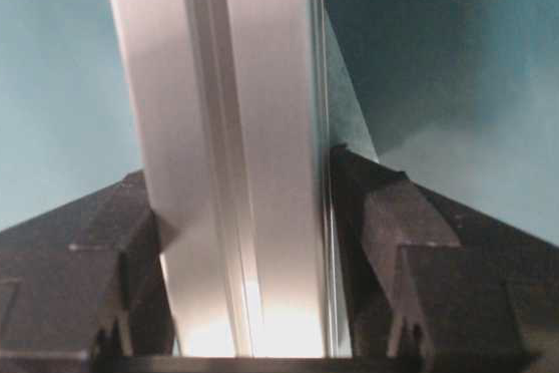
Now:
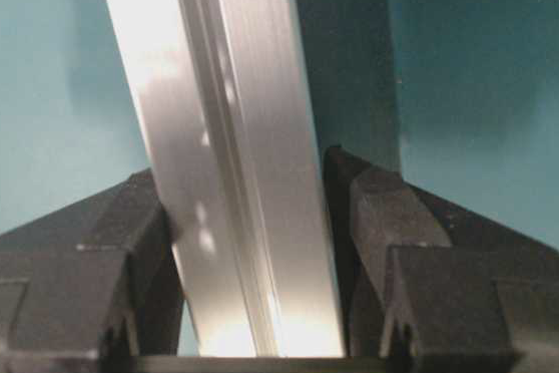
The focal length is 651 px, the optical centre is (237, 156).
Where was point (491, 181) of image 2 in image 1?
out of view
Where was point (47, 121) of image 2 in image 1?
hidden
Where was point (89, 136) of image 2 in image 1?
hidden
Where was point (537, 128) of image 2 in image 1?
out of view
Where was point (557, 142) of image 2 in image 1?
out of view
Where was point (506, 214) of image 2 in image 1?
out of view
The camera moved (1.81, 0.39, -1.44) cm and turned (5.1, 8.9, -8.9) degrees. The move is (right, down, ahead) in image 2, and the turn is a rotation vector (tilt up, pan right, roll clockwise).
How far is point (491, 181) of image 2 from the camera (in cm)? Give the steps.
In image 1: out of view, so can't triangulate
Depth by eye ≈ 17.6 cm
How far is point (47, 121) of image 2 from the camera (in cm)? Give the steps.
In image 1: hidden, so can't triangulate
Depth by eye ≈ 17.6 cm
